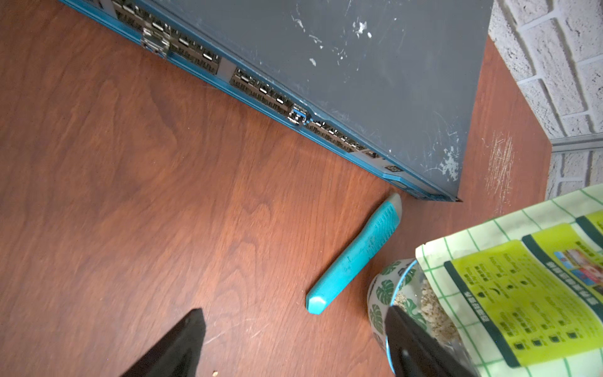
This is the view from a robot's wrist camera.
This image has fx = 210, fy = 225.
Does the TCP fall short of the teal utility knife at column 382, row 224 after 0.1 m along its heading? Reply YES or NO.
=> YES.
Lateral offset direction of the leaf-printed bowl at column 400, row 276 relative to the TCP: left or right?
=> right
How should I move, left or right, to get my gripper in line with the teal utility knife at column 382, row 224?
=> right
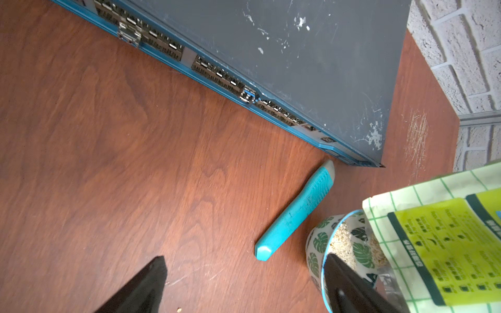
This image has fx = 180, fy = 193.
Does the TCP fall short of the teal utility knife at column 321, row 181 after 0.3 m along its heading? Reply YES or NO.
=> NO.
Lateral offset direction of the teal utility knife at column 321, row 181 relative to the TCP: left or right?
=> right
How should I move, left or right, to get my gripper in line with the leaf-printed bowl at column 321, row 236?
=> right
